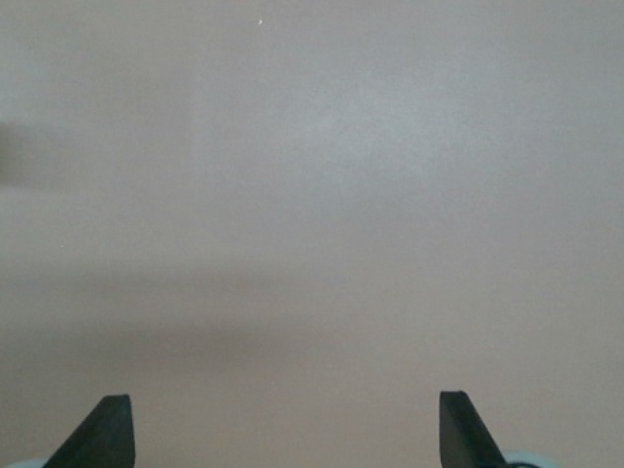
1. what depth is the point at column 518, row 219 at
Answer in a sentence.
The camera's distance to the point at column 518, row 219 comes out to 67.7 centimetres.
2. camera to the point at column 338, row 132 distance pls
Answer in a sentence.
The point at column 338, row 132 appears at a camera distance of 65.5 centimetres.
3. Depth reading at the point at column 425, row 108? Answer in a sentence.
The z-distance from the camera to the point at column 425, row 108 is 65.7 centimetres.
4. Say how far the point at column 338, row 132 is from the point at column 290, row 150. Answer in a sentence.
The point at column 290, row 150 lies at a distance from the point at column 338, row 132 of about 6.5 centimetres.
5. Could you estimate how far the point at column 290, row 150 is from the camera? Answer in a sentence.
The point at column 290, row 150 lies at roughly 65.5 centimetres from the camera.
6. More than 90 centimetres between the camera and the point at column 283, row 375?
no
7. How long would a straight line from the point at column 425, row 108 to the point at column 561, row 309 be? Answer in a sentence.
The straight-line distance between the point at column 425, row 108 and the point at column 561, row 309 is 32.3 centimetres.
